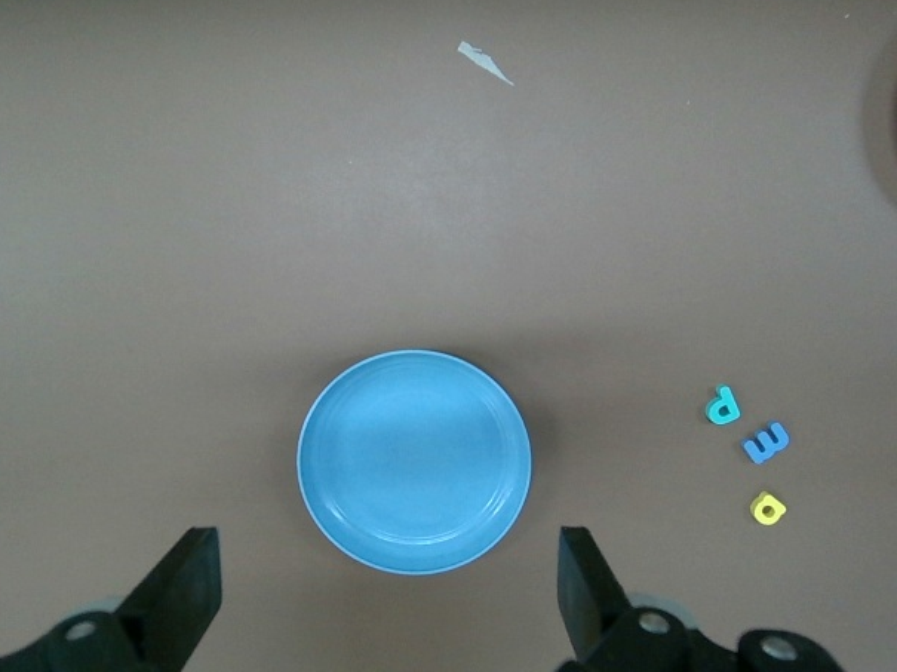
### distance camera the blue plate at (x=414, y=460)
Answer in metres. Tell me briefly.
Maybe 0.502 metres.

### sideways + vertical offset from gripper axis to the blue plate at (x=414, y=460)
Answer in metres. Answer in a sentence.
Move 0.001 metres left and 0.088 metres down.

